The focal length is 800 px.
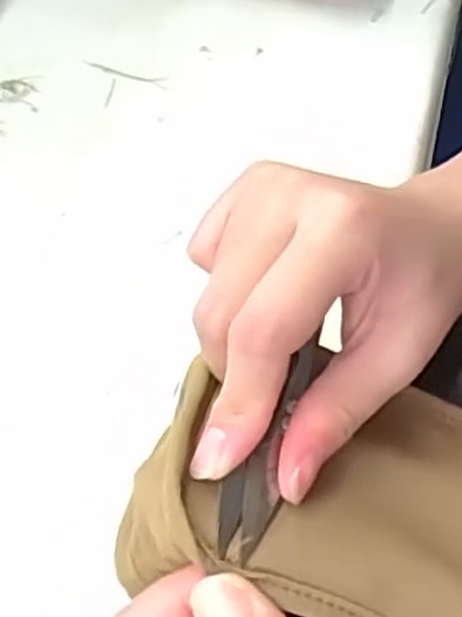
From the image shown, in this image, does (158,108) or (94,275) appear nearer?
(94,275)

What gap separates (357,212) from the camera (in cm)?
21.6

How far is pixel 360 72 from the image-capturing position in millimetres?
462

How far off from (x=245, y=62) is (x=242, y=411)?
301mm

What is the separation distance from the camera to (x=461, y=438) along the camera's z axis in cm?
27.3

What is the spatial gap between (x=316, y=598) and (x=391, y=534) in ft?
0.091

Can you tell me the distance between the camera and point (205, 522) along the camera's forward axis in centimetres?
21.6

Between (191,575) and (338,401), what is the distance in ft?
0.192

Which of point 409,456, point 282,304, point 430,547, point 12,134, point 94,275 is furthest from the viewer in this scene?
point 12,134

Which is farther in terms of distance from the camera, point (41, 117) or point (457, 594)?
point (41, 117)

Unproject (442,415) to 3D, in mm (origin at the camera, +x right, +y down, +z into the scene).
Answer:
(73, 37, 279)

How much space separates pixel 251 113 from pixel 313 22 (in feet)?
0.290

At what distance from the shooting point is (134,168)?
0.421m

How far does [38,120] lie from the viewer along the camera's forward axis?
434 millimetres

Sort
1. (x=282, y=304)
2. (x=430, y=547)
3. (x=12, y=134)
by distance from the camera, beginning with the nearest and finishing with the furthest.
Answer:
(x=282, y=304)
(x=430, y=547)
(x=12, y=134)

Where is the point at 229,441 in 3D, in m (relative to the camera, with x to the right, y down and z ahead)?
(0.000, 0.035, 0.219)

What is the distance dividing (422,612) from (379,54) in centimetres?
34.4

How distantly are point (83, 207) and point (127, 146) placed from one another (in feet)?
0.157

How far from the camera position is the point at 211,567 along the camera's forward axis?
210 millimetres

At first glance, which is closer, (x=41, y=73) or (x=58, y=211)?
(x=58, y=211)

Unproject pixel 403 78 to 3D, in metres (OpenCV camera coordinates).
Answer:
(0.102, -0.136, 0.457)

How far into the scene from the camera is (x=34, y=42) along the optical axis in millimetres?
461

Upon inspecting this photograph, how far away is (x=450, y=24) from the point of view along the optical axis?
48.8 cm
